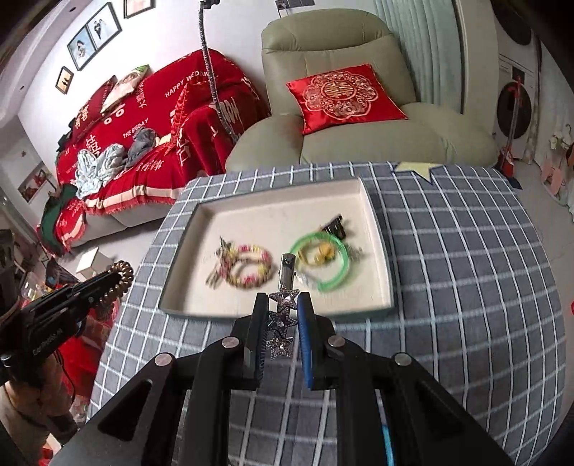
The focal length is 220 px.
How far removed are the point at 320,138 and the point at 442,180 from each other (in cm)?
47.3

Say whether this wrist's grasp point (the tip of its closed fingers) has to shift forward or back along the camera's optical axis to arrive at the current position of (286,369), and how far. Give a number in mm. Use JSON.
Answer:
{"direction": "forward", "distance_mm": 81}

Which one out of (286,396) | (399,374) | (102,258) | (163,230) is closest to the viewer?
(399,374)

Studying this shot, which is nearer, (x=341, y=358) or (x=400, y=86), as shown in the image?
(x=341, y=358)

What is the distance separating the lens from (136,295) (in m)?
0.329

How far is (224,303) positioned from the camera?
0.914ft

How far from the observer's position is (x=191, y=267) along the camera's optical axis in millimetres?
332

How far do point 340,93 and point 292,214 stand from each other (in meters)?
0.689

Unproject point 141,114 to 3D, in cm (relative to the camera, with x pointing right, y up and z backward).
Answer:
(-104.1, 97.1, -118.4)

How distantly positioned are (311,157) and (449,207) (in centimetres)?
43.6

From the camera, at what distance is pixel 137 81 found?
3.404 feet

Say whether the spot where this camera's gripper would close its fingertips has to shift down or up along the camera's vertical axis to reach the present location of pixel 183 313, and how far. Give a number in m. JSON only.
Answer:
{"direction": "down", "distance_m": 0.050}

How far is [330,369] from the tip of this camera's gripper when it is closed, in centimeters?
6.7

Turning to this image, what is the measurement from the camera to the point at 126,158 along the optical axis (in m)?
1.254

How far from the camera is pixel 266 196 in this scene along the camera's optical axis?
36.0 cm

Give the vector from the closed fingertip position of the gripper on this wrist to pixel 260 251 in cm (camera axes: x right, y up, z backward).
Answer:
(-3.0, 2.7, -17.8)

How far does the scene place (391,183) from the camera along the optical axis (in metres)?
0.338

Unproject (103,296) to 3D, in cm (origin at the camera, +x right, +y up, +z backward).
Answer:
(-15.2, -4.4, -13.9)

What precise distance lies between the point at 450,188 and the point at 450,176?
39 millimetres

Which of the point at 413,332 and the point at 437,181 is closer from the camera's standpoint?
the point at 413,332

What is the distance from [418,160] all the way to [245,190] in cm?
49.5

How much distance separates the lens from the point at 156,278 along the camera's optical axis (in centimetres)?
34.3

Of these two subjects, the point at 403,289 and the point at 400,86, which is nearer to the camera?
the point at 403,289

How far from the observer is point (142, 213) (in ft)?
3.755

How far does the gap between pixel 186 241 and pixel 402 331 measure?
0.336m

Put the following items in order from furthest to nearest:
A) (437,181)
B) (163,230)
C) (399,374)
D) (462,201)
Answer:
1. (163,230)
2. (437,181)
3. (462,201)
4. (399,374)

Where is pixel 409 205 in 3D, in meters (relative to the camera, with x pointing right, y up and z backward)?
(0.202, 0.062, -0.300)
